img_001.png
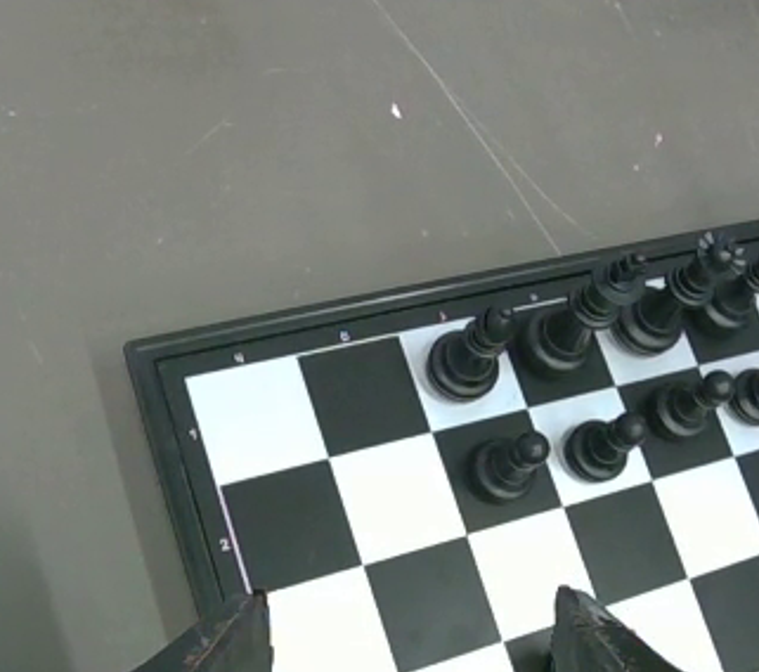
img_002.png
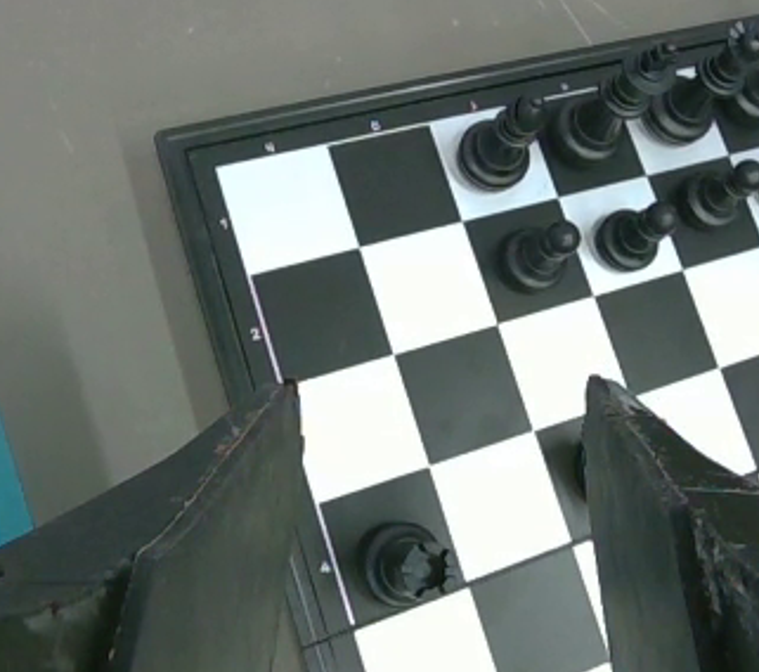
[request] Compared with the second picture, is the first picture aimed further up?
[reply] yes
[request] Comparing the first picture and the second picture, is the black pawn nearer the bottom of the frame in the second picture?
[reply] no
